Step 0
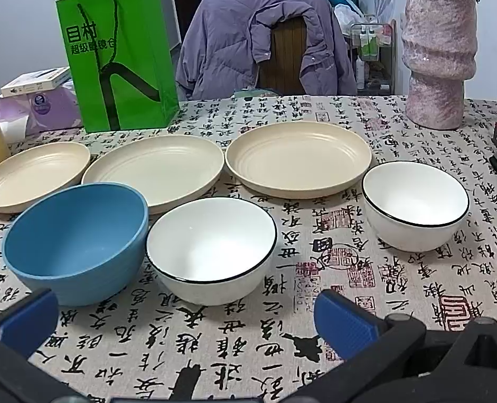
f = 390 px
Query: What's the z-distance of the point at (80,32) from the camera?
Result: around 0.622 meters
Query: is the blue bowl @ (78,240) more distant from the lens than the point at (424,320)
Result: yes
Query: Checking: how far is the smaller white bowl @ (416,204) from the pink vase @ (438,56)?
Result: around 0.300 meters
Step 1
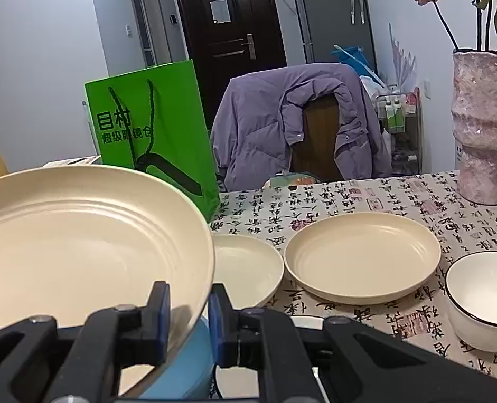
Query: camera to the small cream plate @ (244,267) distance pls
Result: around 0.528 meters
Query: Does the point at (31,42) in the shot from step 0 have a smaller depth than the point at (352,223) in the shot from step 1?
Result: no
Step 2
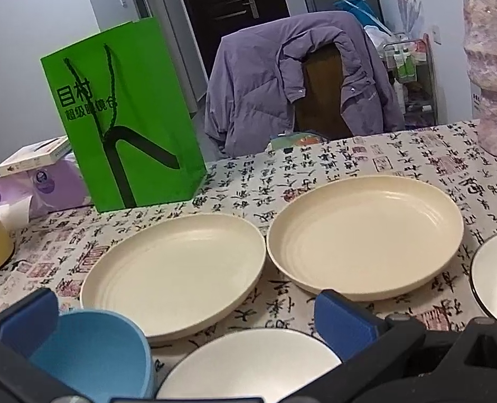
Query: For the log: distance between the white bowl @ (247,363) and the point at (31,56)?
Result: around 3.211 meters
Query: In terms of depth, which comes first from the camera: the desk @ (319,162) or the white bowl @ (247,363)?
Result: the white bowl
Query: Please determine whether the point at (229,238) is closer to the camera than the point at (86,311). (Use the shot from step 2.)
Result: no
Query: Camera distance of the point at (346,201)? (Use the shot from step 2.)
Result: around 0.461 meters
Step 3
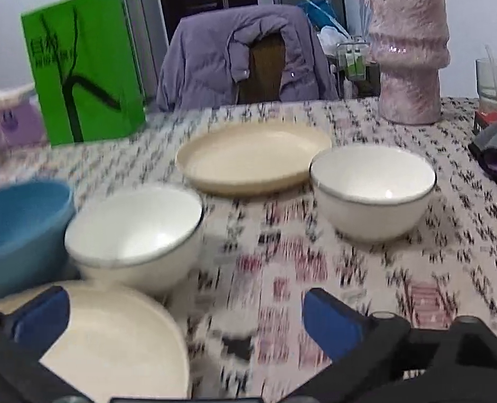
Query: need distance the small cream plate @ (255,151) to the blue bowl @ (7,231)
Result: around 0.344 meters
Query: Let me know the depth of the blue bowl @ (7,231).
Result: around 0.365 meters
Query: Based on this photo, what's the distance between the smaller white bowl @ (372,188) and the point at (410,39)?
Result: around 0.303 meters
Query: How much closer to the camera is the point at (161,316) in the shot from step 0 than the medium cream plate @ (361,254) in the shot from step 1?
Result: 0.167 meters
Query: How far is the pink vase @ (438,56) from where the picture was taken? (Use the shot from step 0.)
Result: around 0.557 meters
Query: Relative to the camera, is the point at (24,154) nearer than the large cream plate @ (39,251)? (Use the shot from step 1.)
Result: no
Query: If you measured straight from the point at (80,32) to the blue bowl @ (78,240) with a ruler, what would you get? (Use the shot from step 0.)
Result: around 0.433 meters
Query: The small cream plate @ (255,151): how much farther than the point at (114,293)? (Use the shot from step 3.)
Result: around 0.287 meters
